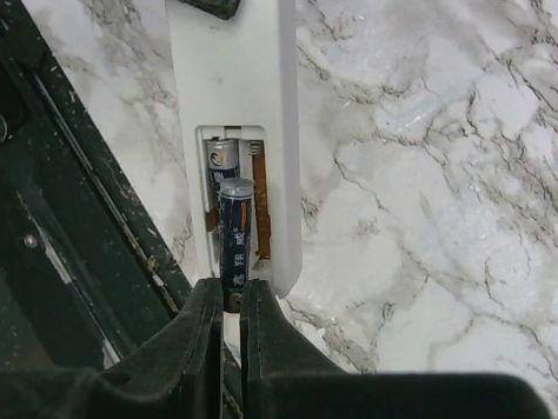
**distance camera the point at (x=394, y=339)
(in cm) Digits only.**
33.3

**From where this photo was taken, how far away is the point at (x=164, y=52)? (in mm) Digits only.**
351

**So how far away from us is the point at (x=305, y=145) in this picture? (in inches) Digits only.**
13.2

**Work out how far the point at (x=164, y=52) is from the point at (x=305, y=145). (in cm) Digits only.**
13.0

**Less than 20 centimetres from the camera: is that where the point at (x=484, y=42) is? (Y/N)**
N

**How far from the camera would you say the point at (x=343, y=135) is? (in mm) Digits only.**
328

